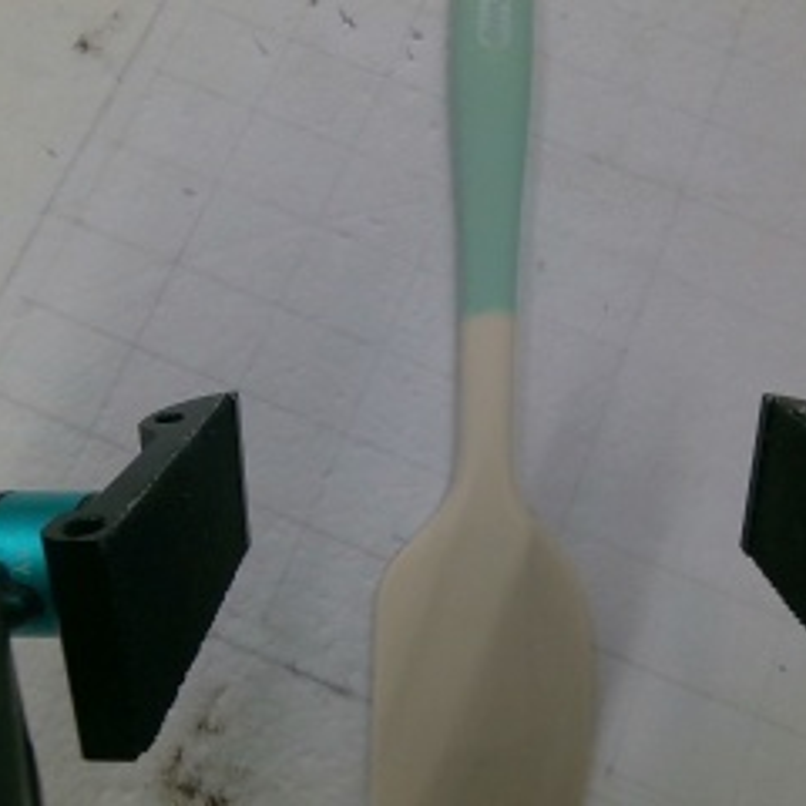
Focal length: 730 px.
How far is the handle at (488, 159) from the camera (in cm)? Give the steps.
Real span ≈ 1.5 cm
Endpoints: (455, 159), (522, 159)
Span in pixels = 522 − 455 = 67 px
Distance = focal length × real span / span in pixels = 730 × 1.5 / 67 = 16.3 cm
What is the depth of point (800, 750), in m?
0.140
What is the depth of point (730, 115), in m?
0.167
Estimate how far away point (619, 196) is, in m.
0.162
